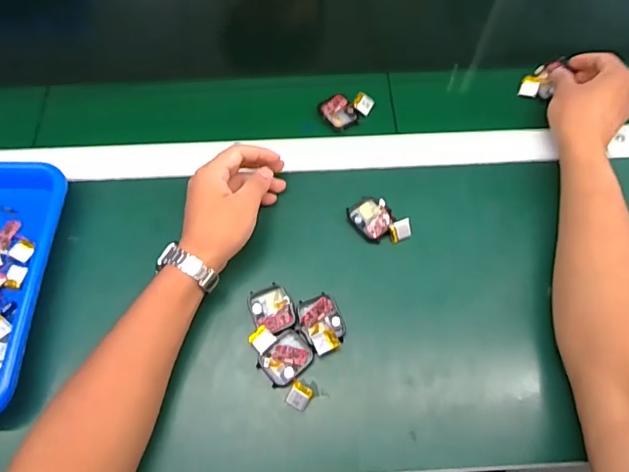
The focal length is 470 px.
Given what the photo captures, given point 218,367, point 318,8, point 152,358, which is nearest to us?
point 152,358

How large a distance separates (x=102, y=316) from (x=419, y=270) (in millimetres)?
316

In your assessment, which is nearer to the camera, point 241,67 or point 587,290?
point 587,290

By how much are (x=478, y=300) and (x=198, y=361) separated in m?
0.267

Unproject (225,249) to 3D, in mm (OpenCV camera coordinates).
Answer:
(-79, 12, 413)

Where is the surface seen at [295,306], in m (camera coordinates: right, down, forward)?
(-0.018, 0.066, 0.437)

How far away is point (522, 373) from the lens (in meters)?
0.420

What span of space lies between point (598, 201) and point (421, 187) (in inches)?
6.28

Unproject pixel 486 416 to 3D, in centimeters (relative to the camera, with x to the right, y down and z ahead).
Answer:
(14.7, 15.5, 40.2)

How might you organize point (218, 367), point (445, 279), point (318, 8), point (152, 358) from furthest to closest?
point (318, 8), point (445, 279), point (218, 367), point (152, 358)

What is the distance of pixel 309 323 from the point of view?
0.428m

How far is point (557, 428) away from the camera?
387mm

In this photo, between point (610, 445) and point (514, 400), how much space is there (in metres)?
0.082

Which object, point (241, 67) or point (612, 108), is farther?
point (241, 67)

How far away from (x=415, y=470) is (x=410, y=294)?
15.1 cm

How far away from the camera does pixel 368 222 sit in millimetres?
470

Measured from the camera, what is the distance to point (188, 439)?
0.391 metres

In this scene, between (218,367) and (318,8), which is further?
(318,8)

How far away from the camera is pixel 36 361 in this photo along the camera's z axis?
413mm

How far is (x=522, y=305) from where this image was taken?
1.460 ft

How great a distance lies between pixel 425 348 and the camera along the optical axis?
43.0 centimetres

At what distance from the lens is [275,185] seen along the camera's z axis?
1.588 ft

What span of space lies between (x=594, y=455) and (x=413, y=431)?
0.134m
